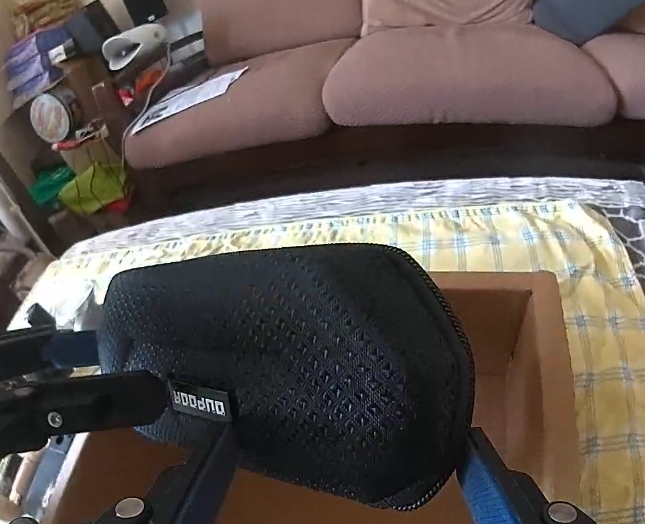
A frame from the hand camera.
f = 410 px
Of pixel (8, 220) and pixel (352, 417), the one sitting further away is pixel (8, 220).
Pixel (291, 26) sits 122.7 centimeters from the camera.
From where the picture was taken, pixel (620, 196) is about 33.1 centimeters away.
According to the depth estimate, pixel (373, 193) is 43.0 centimeters from the camera.
